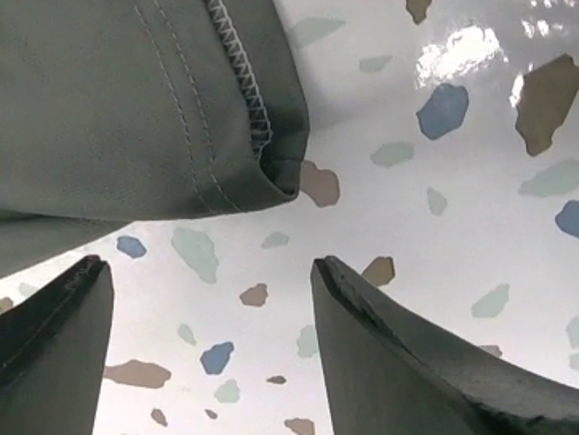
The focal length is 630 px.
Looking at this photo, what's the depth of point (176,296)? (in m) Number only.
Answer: 0.206
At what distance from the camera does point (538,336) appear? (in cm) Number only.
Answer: 20.2
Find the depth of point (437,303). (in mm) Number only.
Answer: 199
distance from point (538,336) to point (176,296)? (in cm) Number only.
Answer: 11.3
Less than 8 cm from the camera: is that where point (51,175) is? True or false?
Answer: false
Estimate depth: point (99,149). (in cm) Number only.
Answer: 18.5
